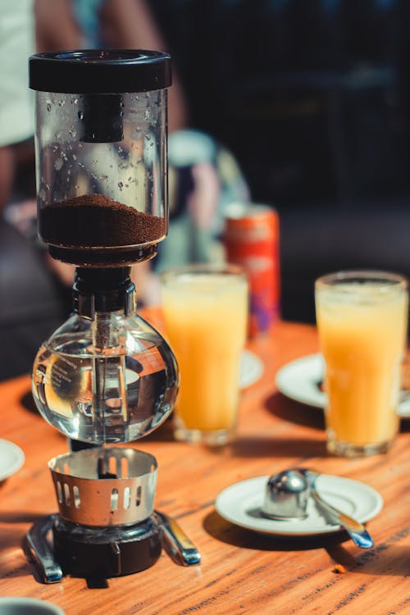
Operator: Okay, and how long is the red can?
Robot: ~0.128 m
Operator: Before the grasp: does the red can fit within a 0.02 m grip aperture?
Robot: no
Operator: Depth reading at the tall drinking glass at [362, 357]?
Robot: ~1.227 m
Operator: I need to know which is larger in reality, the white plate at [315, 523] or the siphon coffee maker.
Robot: the siphon coffee maker
